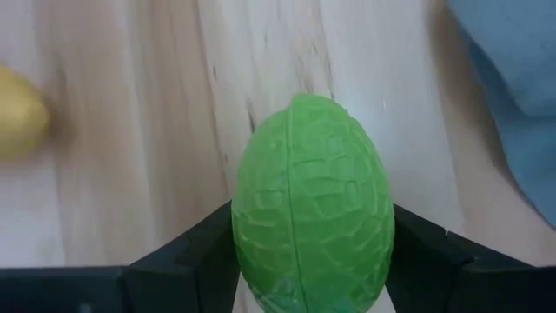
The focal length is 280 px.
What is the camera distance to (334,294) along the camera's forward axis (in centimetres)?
6.8

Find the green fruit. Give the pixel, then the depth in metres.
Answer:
(313, 204), 0.067 metres

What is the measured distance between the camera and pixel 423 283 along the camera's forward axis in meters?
0.069

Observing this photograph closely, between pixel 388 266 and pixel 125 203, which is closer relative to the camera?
pixel 388 266

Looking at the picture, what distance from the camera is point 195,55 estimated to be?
0.411 feet

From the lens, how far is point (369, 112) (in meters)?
0.120

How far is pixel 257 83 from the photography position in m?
0.123

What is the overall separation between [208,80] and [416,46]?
9.1cm

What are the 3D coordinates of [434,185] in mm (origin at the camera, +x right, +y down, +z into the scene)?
(66, 11, 118)

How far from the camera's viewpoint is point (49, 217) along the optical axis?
12.5 cm

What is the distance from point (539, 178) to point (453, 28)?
71 mm

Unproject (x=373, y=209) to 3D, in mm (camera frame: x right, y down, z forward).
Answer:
(24, 13, 71)

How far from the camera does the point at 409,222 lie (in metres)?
0.080

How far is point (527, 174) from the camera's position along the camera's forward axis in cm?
11.4

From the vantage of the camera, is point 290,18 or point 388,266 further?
point 290,18

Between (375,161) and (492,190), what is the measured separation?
74mm

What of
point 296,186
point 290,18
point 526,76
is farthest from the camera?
point 290,18

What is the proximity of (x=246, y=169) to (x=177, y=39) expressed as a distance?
83 millimetres
